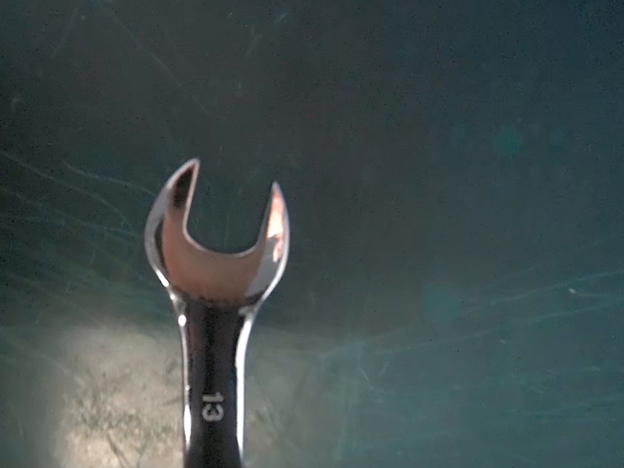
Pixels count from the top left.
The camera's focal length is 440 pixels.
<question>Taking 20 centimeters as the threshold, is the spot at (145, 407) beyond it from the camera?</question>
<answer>nope</answer>
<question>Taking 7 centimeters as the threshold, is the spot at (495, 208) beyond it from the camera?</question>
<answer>yep</answer>
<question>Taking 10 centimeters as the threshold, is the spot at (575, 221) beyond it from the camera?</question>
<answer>yep</answer>
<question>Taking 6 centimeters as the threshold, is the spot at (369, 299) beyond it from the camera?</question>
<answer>yep</answer>
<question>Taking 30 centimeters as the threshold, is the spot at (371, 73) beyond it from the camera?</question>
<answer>nope</answer>
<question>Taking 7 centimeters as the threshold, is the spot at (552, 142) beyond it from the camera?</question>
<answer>yep</answer>
